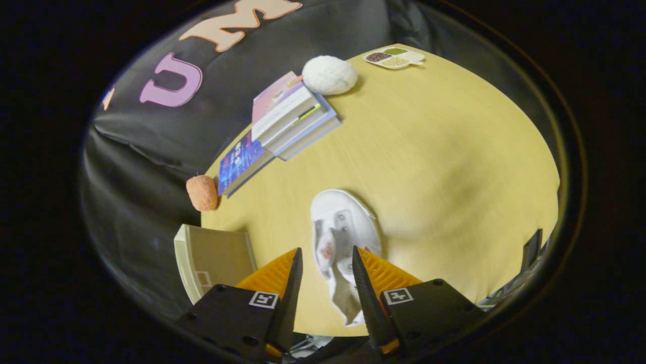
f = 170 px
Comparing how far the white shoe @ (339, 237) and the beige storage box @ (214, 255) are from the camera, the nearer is the white shoe.
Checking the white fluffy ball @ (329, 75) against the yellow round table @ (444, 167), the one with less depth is the yellow round table.
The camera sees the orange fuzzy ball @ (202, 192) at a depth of forty-eight centimetres.
